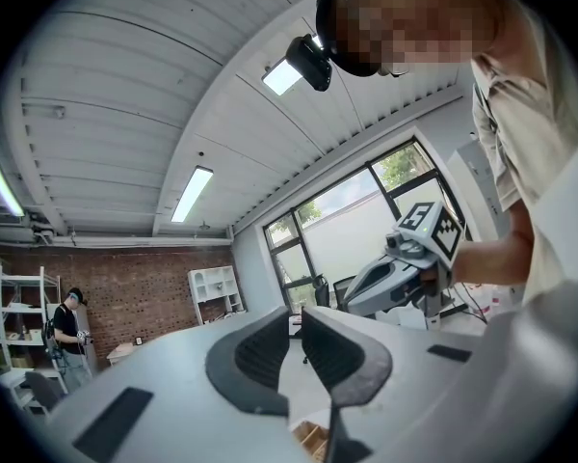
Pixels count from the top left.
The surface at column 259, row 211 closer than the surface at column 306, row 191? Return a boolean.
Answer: false
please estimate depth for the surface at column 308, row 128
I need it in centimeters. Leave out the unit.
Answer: 171
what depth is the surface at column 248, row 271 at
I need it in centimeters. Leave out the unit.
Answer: 337
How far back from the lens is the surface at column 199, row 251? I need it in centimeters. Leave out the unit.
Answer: 308
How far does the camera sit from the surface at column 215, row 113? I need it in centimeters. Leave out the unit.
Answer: 112
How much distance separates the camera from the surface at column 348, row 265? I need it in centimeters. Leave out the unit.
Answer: 240
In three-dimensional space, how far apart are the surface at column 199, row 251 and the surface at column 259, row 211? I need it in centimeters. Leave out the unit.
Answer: 170
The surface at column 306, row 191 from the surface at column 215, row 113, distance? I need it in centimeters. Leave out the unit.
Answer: 186
